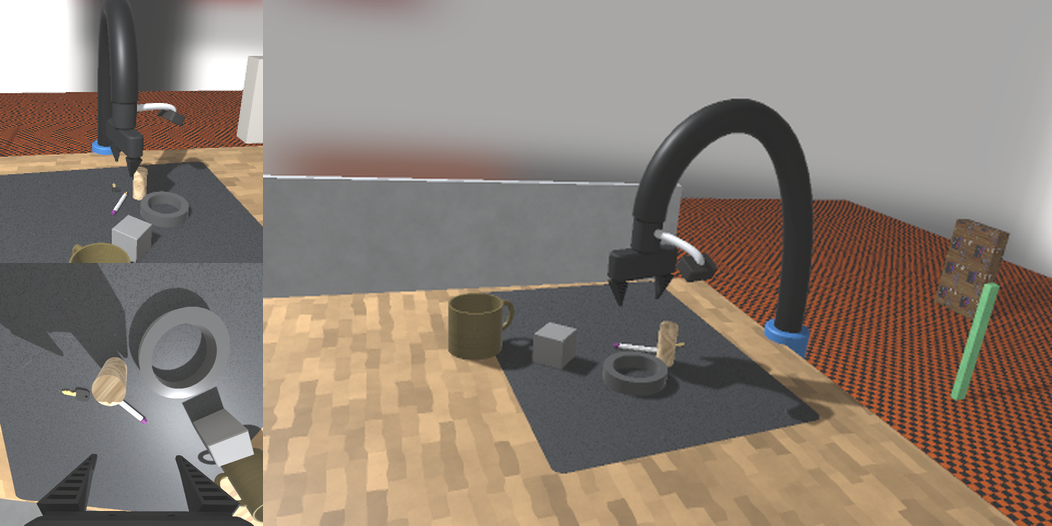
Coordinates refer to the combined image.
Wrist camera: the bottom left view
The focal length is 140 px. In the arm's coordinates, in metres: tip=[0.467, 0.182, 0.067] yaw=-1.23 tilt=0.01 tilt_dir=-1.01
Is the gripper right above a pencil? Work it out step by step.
Pencil: at (133, 412)
Going straight down, the gripper lands at: (133, 403)
Offset right in the picture ≈ 0.000 m
Offset up in the picture ≈ -0.011 m
Picture right, in the arm's axes = (cos(yaw), sin(yaw)) = (cos(-1.23), sin(-1.23)) = (0.334, -0.942)
Picture up, in the arm's axes = (-sin(yaw), cos(yaw)) = (0.942, 0.334)
Move = offset right * picture right + offset up * picture up = 0.000 * (0.334, -0.942) + (-0.011) * (0.942, 0.334) = (-0.010, -0.004) m
New position = tip + move = (0.467, 0.182) + (-0.010, -0.004) = (0.457, 0.178) m
Length of the move = sqrt((-0.010)^2 + (-0.004)^2) = 0.011 m
Lined up (within 0.02 m)? 0.011 < 0.02, so yes
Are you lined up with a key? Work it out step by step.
Key: at (79, 394)
Going straight down, the gripper lands at: (133, 403)
Offset right in the picture ≈ -0.081 m
Offset up in the picture ≈ 0.015 m
Picture right, in the arm's axes = (cos(yaw), sin(yaw)) = (cos(-1.23), sin(-1.23)) = (0.334, -0.942)
Picture up, in the arm's axes = (-sin(yaw), cos(yaw)) = (0.942, 0.334)
Move = offset right * picture right + offset up * picture up = -0.081 * (0.334, -0.942) + 0.015 * (0.942, 0.334) = (-0.013, 0.081) m
New position = tip + move = (0.467, 0.182) + (-0.013, 0.081) = (0.454, 0.263) m
Length of the move = sqrt((-0.013)^2 + 0.081^2) = 0.082 m
Lined up (within 0.02 m)? 0.082 >= 0.02, so no
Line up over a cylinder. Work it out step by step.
Cylinder: at (111, 383)
Going straight down, the gripper lands at: (133, 403)
Offset right in the picture ≈ -0.025 m
Offset up in the picture ≈ 0.064 m
Picture right, in the arm's axes = (cos(yaw), sin(yaw)) = (cos(-1.23), sin(-1.23)) = (0.334, -0.942)
Picture up, in the arm's axes = (-sin(yaw), cos(yaw)) = (0.942, 0.334)
Move = offset right * picture right + offset up * picture up = -0.025 * (0.334, -0.942) + 0.064 * (0.942, 0.334) = (0.052, 0.045) m
New position = tip + move = (0.467, 0.182) + (0.052, 0.045) = (0.519, 0.227) m
Length of the move = sqrt(0.052^2 + 0.045^2) = 0.069 m
Lined up already (within 0.02 m)? 0.069 >= 0.02, so no
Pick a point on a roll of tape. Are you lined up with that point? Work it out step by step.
Roll of tape: at (211, 360)
Going straight down, the gripper lands at: (133, 403)
Offset right in the picture ≈ 0.093 m
Offset up in the picture ≈ 0.074 m
Picture right, in the arm's axes = (cos(yaw), sin(yaw)) = (cos(-1.23), sin(-1.23)) = (0.334, -0.942)
Picture up, in the arm's axes = (-sin(yaw), cos(yaw)) = (0.942, 0.334)
Move = offset right * picture right + offset up * picture up = 0.093 * (0.334, -0.942) + 0.074 * (0.942, 0.334) = (0.101, -0.063) m
New position = tip + move = (0.467, 0.182) + (0.101, -0.063) = (0.568, 0.119) m
Length of the move = sqrt(0.101^2 + (-0.063)^2) = 0.119 m
Lined up (within 0.02 m)? 0.119 >= 0.02, so no
